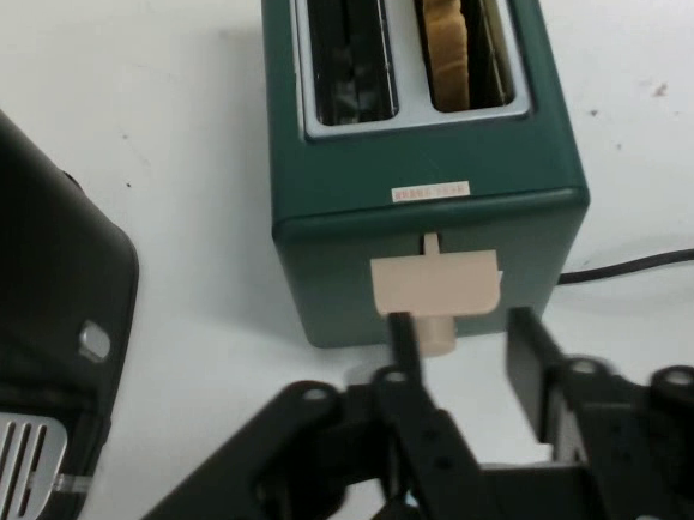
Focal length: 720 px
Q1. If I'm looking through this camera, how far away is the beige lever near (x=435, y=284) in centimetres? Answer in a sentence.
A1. In this image, the depth of the beige lever near (x=435, y=284) is roughly 27.8 centimeters.

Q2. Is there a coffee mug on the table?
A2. No, there isn't one.

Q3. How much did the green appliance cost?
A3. The photo can't tell us.

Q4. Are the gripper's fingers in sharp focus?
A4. No, they look blurry.

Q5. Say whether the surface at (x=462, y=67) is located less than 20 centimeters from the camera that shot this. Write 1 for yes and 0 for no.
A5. 0

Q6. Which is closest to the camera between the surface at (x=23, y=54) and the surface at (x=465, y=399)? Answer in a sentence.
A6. Of the surface at (x=23, y=54) and the surface at (x=465, y=399), the one in front from the camera's view is the surface at (x=465, y=399).

